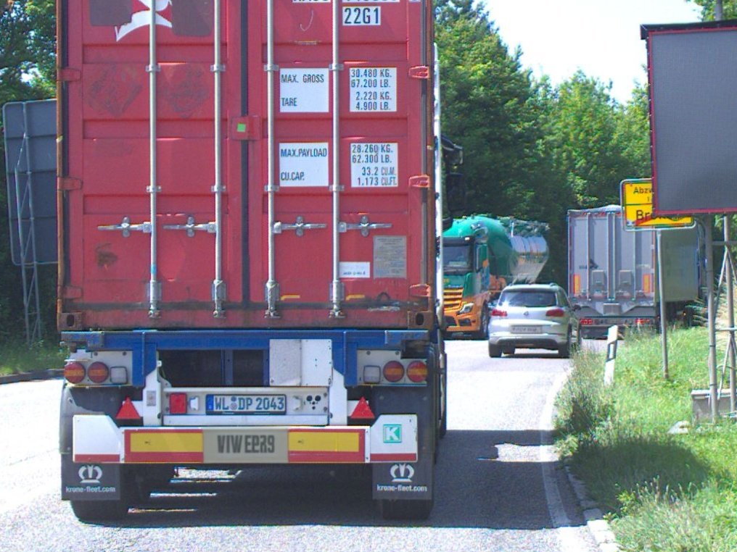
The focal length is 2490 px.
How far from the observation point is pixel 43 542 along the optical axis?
14946 millimetres

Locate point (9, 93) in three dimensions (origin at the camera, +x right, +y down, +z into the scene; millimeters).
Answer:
(-8299, -4202, 57397)

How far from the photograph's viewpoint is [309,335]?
21355mm

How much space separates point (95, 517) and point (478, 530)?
2.41 m

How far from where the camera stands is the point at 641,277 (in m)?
72.1

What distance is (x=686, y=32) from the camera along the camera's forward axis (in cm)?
2403

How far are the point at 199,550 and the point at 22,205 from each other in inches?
1655

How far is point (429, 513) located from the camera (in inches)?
608

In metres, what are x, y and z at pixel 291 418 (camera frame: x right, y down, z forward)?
(-0.48, 0.89, 15.59)

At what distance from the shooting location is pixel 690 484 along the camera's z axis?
16.8 m

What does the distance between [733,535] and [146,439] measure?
3.65m

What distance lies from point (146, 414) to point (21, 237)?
40.9m

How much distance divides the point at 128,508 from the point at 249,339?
5.60 metres

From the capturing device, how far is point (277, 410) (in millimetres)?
15582

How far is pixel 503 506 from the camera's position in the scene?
17727 mm

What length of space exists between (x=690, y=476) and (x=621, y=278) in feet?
181

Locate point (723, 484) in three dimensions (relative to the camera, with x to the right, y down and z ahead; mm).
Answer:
(2312, 1352, 16182)

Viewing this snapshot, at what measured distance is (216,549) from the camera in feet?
48.5
